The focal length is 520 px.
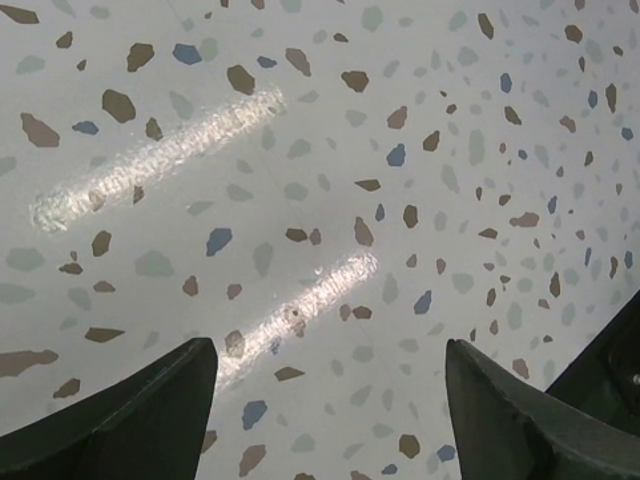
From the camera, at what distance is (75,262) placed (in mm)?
273

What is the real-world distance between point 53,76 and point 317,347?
20.6cm

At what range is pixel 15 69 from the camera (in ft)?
0.884

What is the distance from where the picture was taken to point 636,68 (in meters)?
0.466

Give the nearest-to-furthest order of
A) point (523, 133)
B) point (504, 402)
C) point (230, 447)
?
point (504, 402), point (230, 447), point (523, 133)

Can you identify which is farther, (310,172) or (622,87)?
(622,87)

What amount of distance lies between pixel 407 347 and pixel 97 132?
22.8 centimetres

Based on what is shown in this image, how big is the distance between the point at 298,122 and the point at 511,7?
215mm

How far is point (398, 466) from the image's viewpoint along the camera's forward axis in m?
0.337

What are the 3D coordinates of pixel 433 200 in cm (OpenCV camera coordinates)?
(8.0, -2.8, 36.4)

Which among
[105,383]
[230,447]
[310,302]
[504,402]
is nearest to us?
[504,402]

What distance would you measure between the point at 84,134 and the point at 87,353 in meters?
0.113

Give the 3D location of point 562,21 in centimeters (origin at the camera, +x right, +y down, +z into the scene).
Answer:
(20.4, -18.4, 42.9)

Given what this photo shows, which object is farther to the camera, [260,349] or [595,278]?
[595,278]

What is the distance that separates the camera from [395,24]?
0.361 meters

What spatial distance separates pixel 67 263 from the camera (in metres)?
0.271

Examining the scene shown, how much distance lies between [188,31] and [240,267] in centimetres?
13.8

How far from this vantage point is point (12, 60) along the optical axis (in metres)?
0.269

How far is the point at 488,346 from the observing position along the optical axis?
1.229 feet

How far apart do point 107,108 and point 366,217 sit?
163 mm

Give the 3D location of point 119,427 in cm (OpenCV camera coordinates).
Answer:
(-3.4, 3.2, 8.8)

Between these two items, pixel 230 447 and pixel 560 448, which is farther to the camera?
pixel 230 447

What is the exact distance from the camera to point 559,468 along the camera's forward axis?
66 millimetres
